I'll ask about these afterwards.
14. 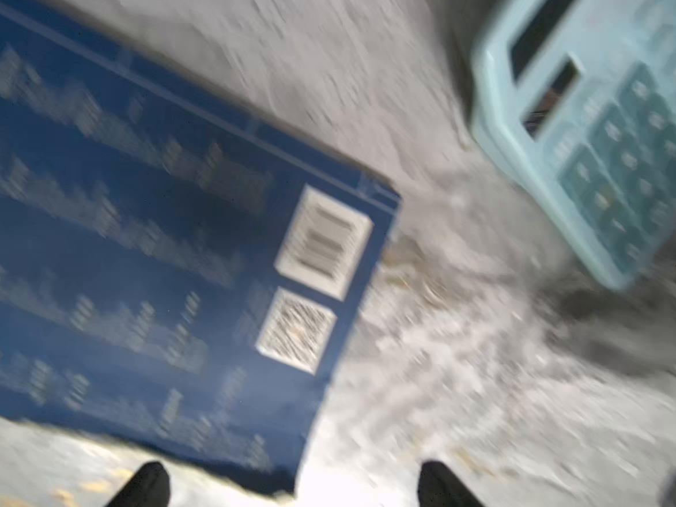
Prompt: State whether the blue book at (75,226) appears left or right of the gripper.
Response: left

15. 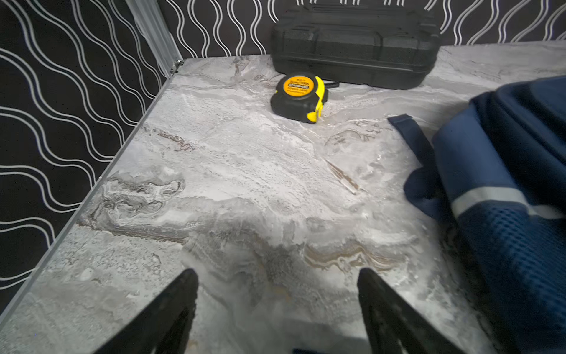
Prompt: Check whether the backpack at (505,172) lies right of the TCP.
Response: yes

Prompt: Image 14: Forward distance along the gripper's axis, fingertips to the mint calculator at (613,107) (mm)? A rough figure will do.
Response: 108

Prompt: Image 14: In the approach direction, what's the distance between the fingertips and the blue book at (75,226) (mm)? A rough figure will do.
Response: 73

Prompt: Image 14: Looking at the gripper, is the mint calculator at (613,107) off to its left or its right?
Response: right

